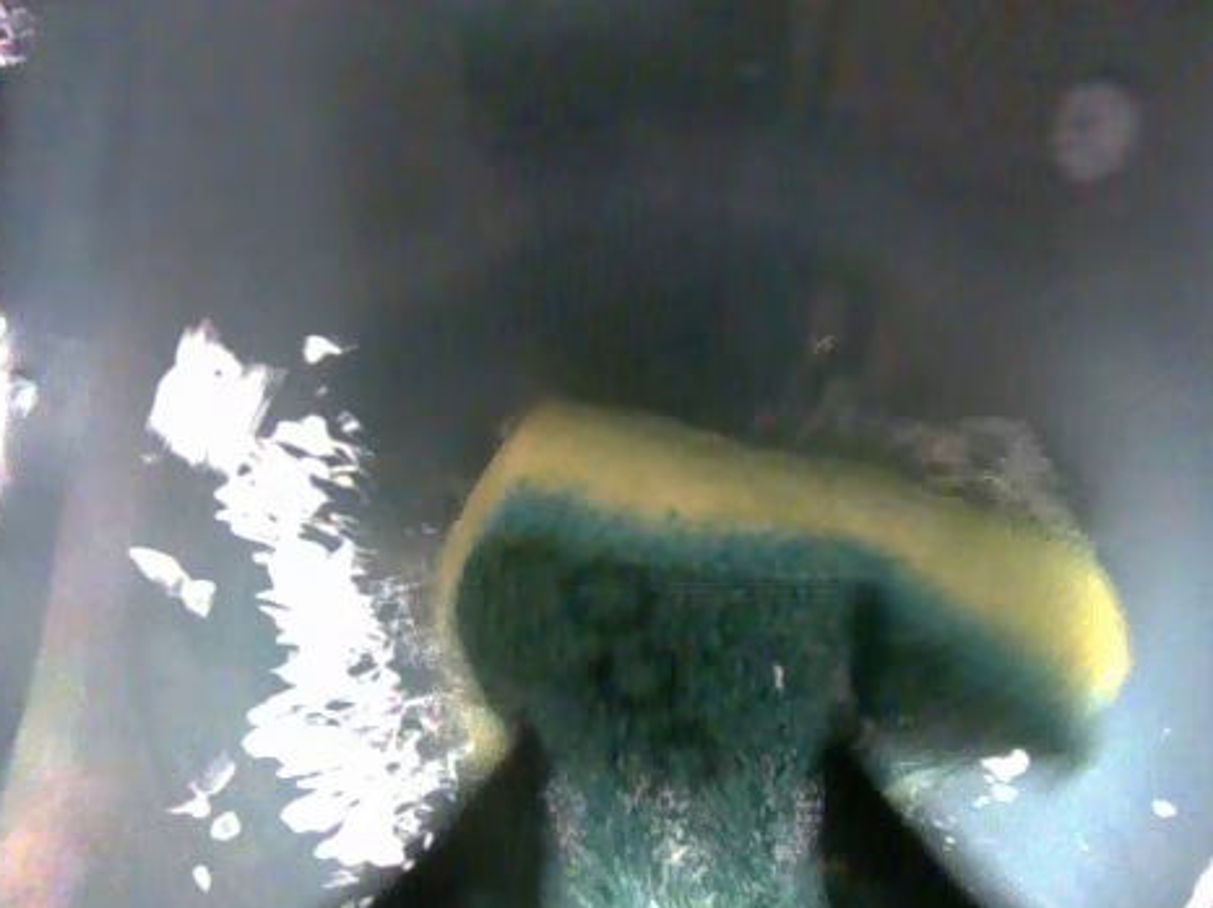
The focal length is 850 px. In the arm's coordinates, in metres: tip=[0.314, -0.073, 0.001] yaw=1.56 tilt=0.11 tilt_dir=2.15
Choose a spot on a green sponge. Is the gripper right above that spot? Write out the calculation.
Green sponge: at (719, 597)
Spot straight below the gripper: (675, 770)
Offset right in the image ~ 0.003 m
Offset up in the image ~ 0.027 m
Image right, in the arm's axes = (cos(yaw), sin(yaw)) = (cos(1.56), sin(1.56)) = (0.011, 1.000)
Image up, in the arm's axes = (-sin(yaw), cos(yaw)) = (-1.000, 0.011)
Move = offset right * image right + offset up * image up = 0.003 * (0.011, 1.000) + 0.027 * (-1.000, 0.011) = (-0.027, 0.003) m
Goal = tip + move = (0.314, -0.073) + (-0.027, 0.003) = (0.287, -0.070) m
Length of the move = sqrt((-0.027)**2 + 0.003**2) = 0.027 m
Lined up (within 0.02 m)? 0.027 >= 0.02, so no
